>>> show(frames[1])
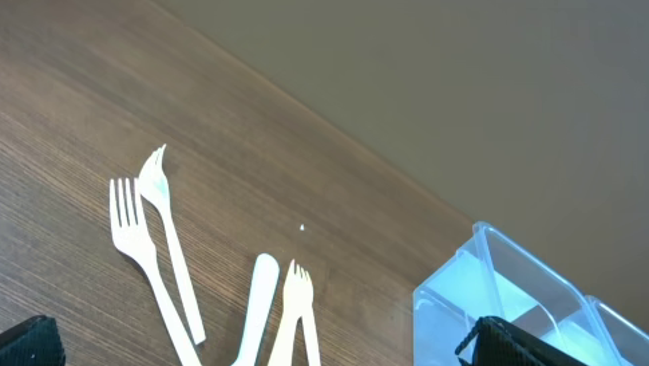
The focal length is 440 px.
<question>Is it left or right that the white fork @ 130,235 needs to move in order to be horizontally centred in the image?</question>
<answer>right</answer>
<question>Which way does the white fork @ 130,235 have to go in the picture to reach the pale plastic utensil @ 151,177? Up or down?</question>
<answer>up</answer>
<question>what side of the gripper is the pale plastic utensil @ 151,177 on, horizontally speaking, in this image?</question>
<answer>left</answer>
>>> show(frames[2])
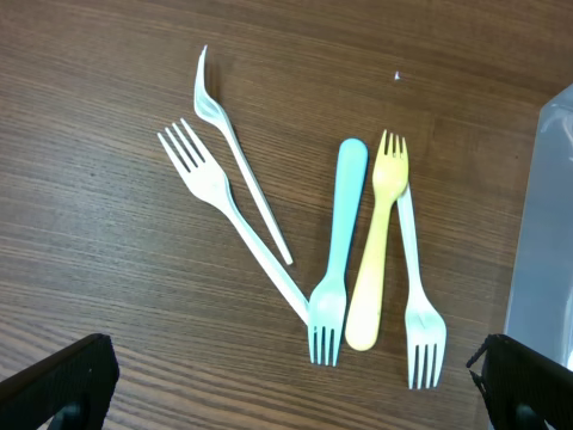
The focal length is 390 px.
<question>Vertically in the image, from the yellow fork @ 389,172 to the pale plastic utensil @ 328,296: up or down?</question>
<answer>down</answer>
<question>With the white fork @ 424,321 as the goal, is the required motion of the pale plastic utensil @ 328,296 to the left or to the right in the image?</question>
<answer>right</answer>
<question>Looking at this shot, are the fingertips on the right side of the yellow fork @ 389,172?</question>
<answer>no</answer>
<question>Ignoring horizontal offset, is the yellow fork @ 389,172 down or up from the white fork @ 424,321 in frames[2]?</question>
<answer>up</answer>
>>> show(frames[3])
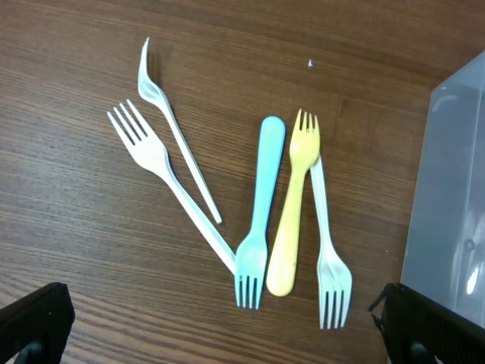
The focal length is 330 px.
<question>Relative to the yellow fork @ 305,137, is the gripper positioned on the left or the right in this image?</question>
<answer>left</answer>
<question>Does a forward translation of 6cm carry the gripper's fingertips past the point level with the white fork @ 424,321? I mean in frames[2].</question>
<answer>no</answer>
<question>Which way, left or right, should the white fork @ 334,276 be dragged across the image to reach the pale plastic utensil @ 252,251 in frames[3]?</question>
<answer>left</answer>
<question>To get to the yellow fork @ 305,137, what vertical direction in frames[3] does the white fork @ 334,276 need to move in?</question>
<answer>up</answer>
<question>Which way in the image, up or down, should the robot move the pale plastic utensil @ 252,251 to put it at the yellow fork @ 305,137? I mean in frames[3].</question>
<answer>up</answer>
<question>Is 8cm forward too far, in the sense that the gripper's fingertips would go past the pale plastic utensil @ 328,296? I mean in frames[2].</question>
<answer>no</answer>
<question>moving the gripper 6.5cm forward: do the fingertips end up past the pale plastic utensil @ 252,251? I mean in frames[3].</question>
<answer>no</answer>
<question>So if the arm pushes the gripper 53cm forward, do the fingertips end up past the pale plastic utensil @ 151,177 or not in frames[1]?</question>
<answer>yes</answer>
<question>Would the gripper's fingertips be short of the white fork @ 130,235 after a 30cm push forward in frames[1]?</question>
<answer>no</answer>
